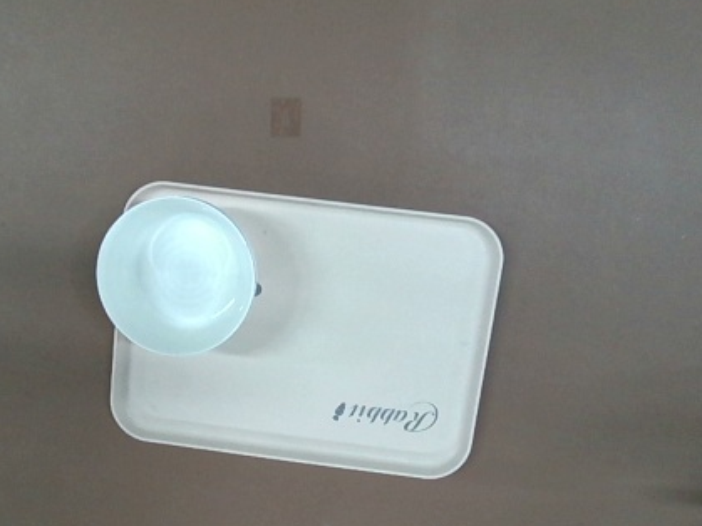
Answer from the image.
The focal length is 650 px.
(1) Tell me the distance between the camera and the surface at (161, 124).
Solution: roughly 52 cm
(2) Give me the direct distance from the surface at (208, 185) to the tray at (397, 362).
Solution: roughly 21 cm
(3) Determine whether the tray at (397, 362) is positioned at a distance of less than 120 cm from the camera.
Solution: yes
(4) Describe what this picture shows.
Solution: A pale bowl sits at one end of a light-coloured rectangular tray with rounded corners, on a plain brown surface.
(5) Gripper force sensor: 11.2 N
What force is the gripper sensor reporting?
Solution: 11.2 N
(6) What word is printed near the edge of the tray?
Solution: Rabbit
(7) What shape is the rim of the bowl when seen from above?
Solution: round
